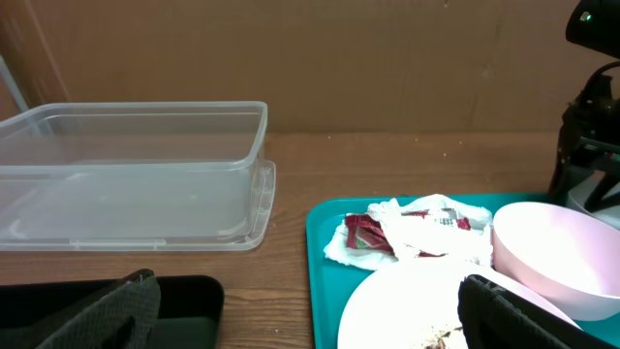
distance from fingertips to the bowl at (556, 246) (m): 0.342
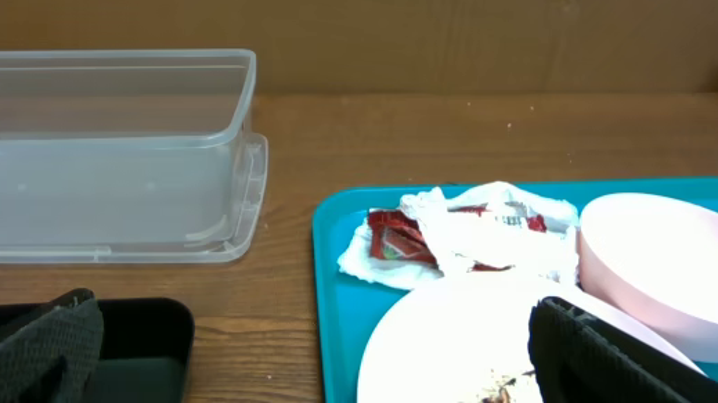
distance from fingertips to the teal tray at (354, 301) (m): 0.219
